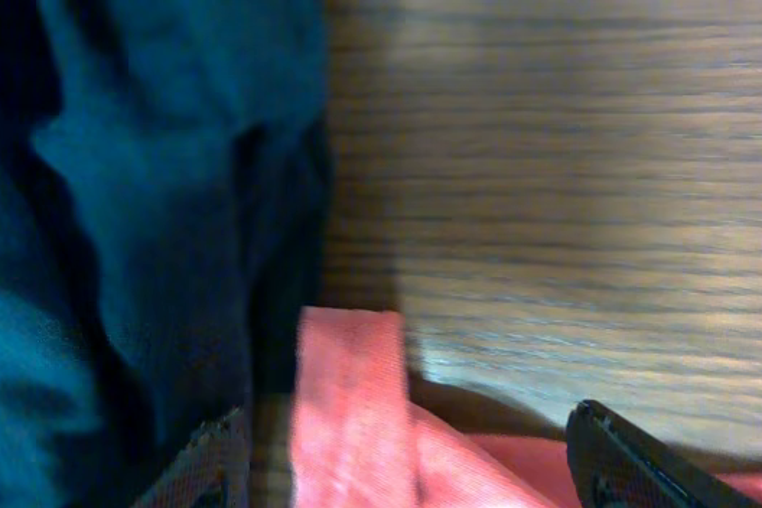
the garment at [137, 165] distance (gripper tips) (centimetres):
9.6
the red cloth at [387, 463] ahead of fingertips along the approach axis (centimetres):
1.9
the red cloth at [387, 463] side-to-side offset from the jaws (centimetres; use signs: + is left):
0.5
